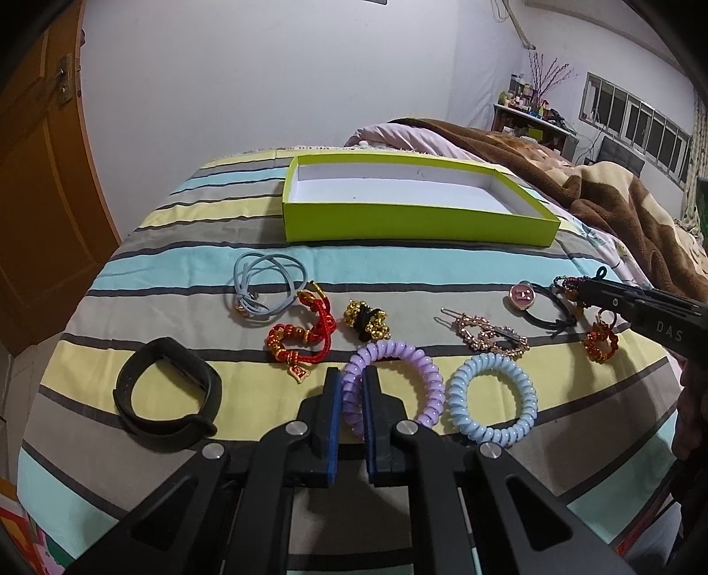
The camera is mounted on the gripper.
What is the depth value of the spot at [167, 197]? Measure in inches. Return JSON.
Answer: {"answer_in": 11.4}
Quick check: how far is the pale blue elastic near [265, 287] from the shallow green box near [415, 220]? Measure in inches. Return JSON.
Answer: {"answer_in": 4.9}
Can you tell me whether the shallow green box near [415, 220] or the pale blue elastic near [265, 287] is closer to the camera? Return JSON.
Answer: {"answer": "pale blue elastic"}
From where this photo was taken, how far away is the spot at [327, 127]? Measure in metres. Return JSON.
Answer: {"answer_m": 1.165}
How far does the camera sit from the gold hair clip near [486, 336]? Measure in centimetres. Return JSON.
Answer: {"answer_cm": 15.1}
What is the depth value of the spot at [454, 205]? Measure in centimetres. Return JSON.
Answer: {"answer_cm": 27.6}
